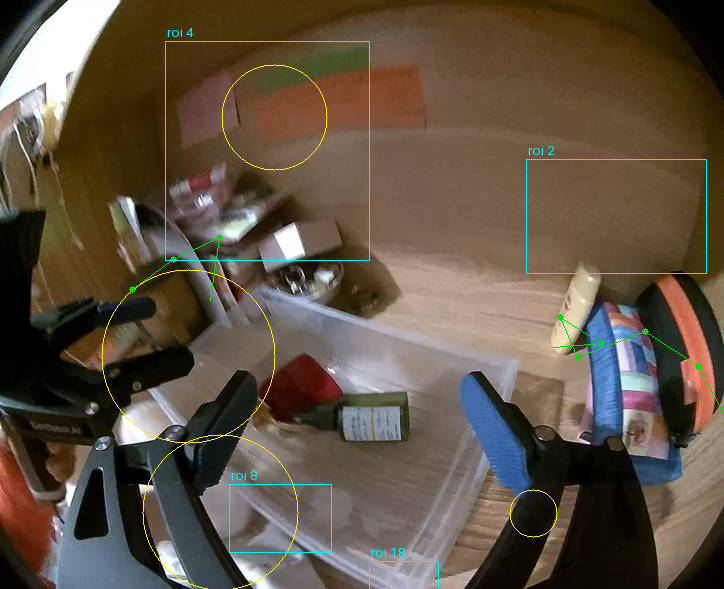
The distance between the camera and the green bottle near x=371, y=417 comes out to 19.1 cm.
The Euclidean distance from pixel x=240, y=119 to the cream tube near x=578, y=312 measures 45.0 cm.
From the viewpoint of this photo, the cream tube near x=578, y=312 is 20.8 cm away.
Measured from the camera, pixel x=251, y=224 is 28.8 cm away.
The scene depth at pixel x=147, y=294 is 26.3 cm.
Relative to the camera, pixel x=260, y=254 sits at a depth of 32.5 cm.
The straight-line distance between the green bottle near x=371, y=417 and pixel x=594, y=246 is 26.9 cm.
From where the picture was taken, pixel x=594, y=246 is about 20.5 cm away.
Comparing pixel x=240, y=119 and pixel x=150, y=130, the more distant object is pixel x=150, y=130.
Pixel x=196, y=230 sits 29.1 cm from the camera.
